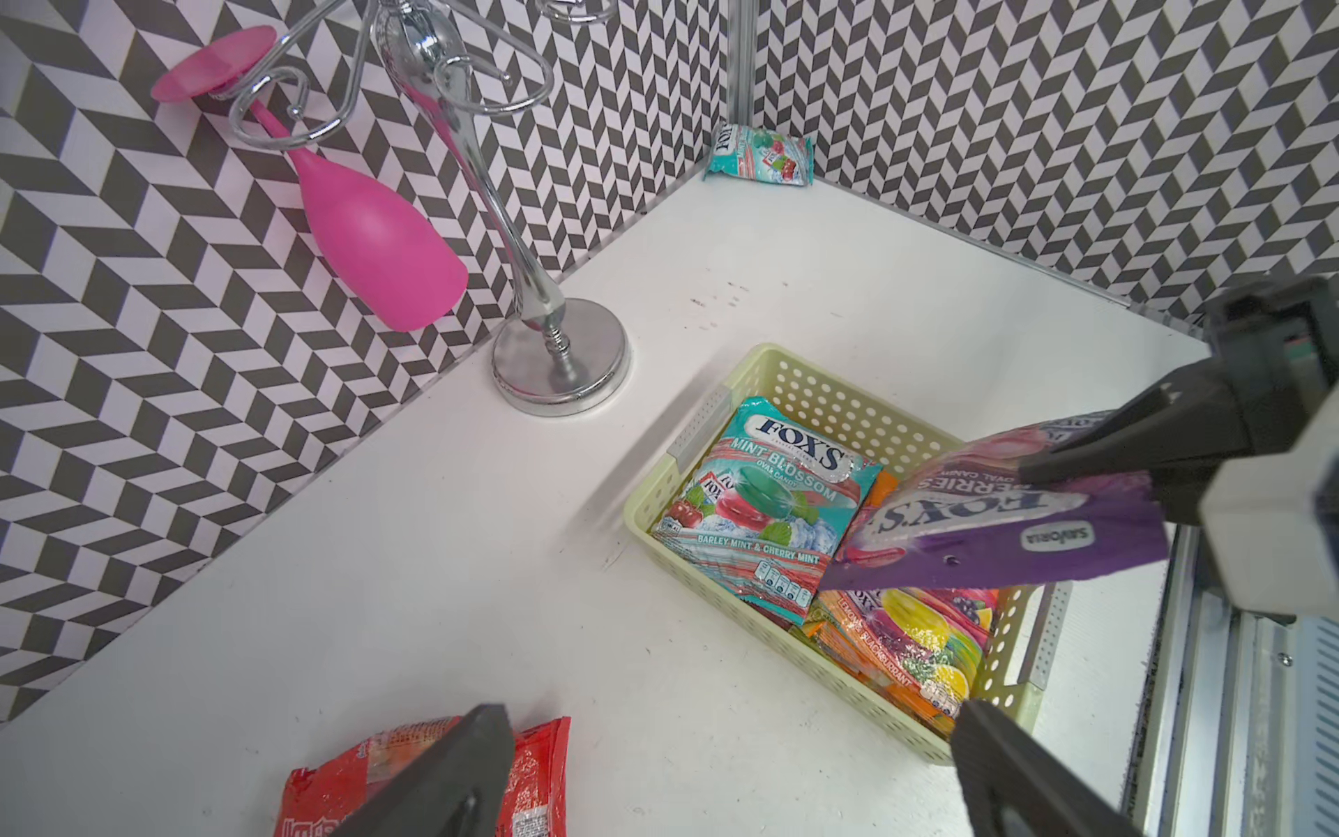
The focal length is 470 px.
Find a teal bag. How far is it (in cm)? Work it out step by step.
Pixel: (761, 506)
Edge pixels: (722, 585), (810, 431)
Size in the image = √((810 − 722)² + (585 − 431)²) = 177 px
True size ≈ 14.7 cm
Depth = focal length × true size ÷ size in the image = 470 × 14.7 ÷ 177 = 39.0 cm
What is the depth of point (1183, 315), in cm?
60.5
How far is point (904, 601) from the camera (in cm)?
33.3
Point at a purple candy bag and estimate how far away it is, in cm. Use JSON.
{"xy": [978, 539], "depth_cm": 20.3}
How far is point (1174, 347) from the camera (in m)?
0.534
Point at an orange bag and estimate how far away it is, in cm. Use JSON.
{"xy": [906, 641], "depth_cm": 32.1}
